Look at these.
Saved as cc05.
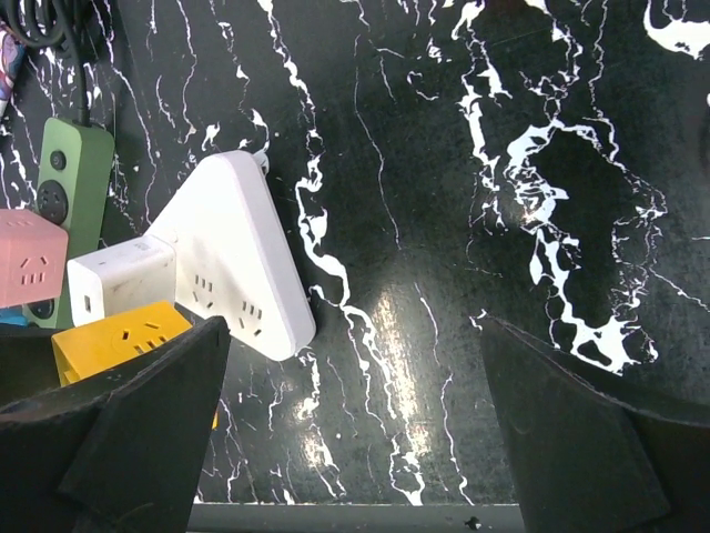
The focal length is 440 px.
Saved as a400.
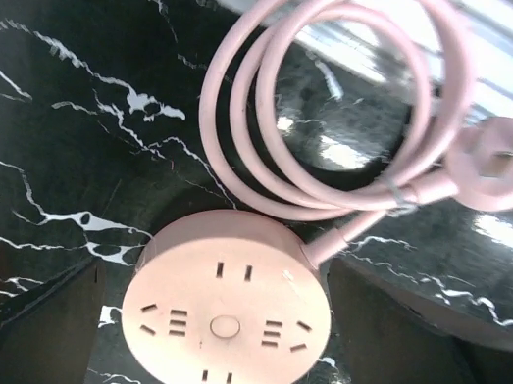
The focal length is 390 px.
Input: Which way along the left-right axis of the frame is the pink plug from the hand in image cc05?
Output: left
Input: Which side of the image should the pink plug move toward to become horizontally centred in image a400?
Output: left
